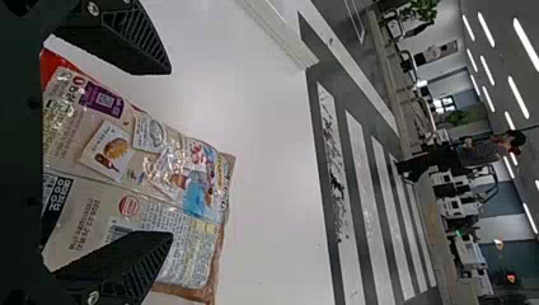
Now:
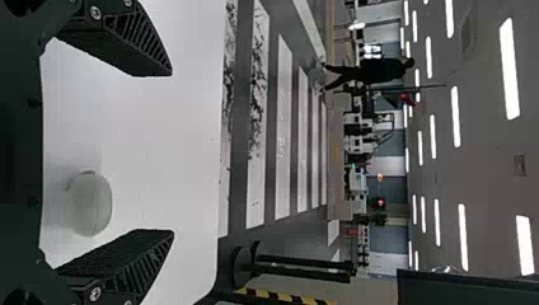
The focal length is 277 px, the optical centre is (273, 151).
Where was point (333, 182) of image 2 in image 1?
[439, 256]
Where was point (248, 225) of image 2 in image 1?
out of view
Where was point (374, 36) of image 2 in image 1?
[441, 89]
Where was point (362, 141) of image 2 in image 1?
[461, 202]
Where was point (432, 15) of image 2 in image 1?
[507, 56]
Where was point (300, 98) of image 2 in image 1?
[379, 166]
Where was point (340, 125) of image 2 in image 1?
[429, 189]
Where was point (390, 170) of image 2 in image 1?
[510, 234]
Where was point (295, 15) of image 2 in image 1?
[357, 90]
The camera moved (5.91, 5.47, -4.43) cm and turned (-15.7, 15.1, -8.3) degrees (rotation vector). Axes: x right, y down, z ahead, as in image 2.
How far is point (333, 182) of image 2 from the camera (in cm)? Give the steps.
Match in image 1: (439, 256)
Lens distortion: small
Corrected for the turn = (439, 256) rotated by (15.7, -15.1, 8.3) degrees = (336, 183)
Disparity in x = 336 - 333 = 3 px, too small to triangulate
Depth by eye ~ 683.5 cm
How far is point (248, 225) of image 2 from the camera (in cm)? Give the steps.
Match in image 1: out of view, so can't triangulate
Depth by eye ~ 248.4 cm
